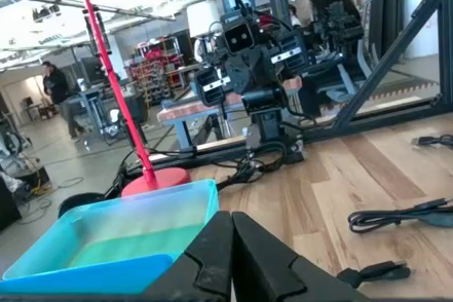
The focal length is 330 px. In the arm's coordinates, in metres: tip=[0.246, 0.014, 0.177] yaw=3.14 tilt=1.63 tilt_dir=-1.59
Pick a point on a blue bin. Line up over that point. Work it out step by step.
Blue bin: at (123, 276)
Where the gripper would land: below the image
Error right in the image ≈ -0.127 m
Error up in the image ≈ 0.202 m
Image right, in the arm's axes = (cos(yaw), sin(yaw)) = (cos(3.14), sin(3.14)) = (-1.000, 0.002)
Image up, in the arm's axes = (-sin(yaw), cos(yaw)) = (-0.002, -1.000)
Move = error right × image right + error up × image up = -0.127 × (-1.000, 0.002) + 0.202 × (-0.002, -1.000) = (0.127, -0.202) m
Goal = tip + move = (0.246, 0.014) + (0.127, -0.202) = (0.373, -0.188) m
Distance to move = √(0.127² + (-0.202)²) = 0.239 m
Lined up already (within 0.02 m)? 0.239 ≥ 0.02, so no
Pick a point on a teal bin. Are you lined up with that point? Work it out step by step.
Teal bin: at (146, 224)
Where the gripper would land: below the image
Error right in the image ≈ -0.145 m
Error up in the image ≈ 0.396 m
Image right, in the arm's axes = (cos(yaw), sin(yaw)) = (cos(3.14), sin(3.14)) = (-1.000, 0.002)
Image up, in the arm's axes = (-sin(yaw), cos(yaw)) = (-0.002, -1.000)
Move = error right × image right + error up × image up = -0.145 × (-1.000, 0.002) + 0.396 × (-0.002, -1.000) = (0.144, -0.396) m
Goal = tip + move = (0.246, 0.014) + (0.144, -0.396) = (0.390, -0.382) m
Distance to move = √(0.144² + (-0.396)²) = 0.421 m
Lined up (within 0.02 m)? 0.421 ≥ 0.02, so no
